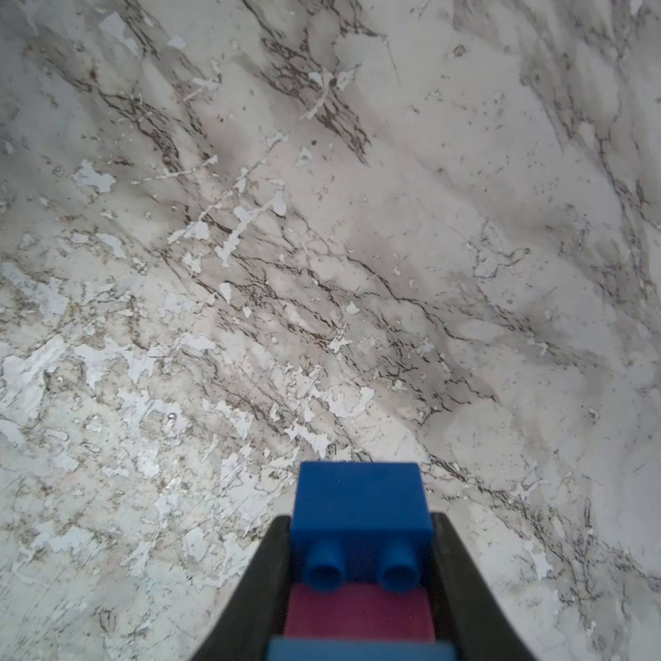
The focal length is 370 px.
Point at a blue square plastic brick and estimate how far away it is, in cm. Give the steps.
Location: (360, 531)
Endpoints: (290, 526), (432, 526)
Apparent span = 432 - 290 = 142 px
True span ≈ 3.0 cm
Depth = focal length · true span / apparent span = 370 · 3.0 / 142 = 7.8 cm
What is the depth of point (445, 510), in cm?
23.1
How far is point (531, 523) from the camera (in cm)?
24.8
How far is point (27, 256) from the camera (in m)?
0.165
